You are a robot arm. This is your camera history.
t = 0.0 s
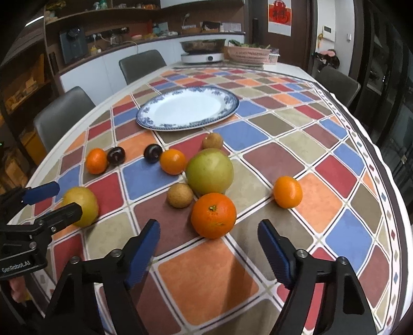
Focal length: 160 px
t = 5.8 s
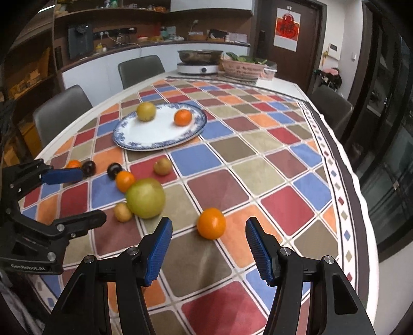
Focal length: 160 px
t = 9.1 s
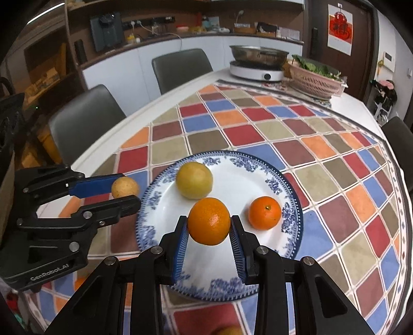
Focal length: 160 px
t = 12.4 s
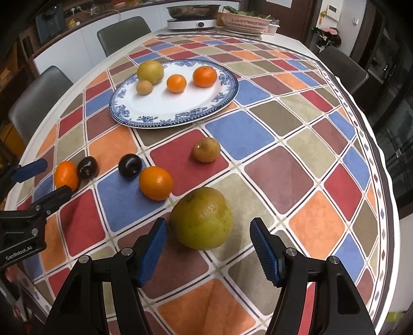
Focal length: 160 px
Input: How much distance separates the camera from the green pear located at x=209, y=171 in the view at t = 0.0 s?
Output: 5.6 inches
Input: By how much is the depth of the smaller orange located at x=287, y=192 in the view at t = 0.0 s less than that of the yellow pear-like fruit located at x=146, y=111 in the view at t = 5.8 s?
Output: 7.2 inches
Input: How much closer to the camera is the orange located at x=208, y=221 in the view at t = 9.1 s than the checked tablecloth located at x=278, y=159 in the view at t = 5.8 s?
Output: 6.8 inches
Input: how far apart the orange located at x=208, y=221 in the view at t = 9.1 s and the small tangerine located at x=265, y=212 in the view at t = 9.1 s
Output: 3.5 inches
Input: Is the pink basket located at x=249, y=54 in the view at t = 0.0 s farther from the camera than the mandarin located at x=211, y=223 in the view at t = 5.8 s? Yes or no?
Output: yes
